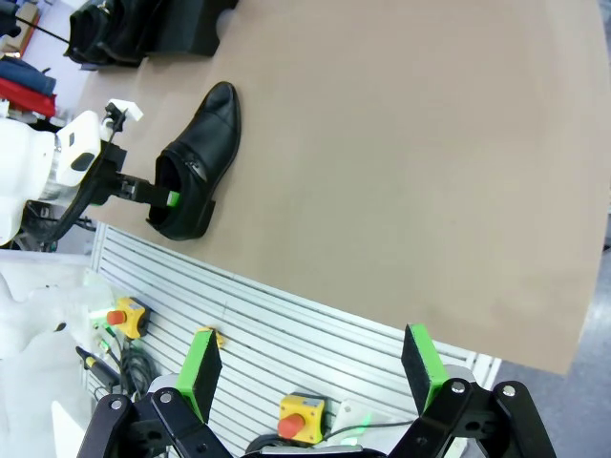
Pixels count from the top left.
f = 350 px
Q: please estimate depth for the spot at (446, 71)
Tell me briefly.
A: The depth of the spot at (446, 71) is 42.7 centimetres.
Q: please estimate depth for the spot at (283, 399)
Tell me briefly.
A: The depth of the spot at (283, 399) is 58.4 centimetres.
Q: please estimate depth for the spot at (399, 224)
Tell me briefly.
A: The depth of the spot at (399, 224) is 44.2 centimetres.
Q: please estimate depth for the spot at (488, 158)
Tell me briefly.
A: The depth of the spot at (488, 158) is 40.1 centimetres.
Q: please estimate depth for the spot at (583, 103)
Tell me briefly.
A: The depth of the spot at (583, 103) is 34.6 centimetres.
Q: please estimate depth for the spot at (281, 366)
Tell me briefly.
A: The depth of the spot at (281, 366) is 64.1 centimetres.
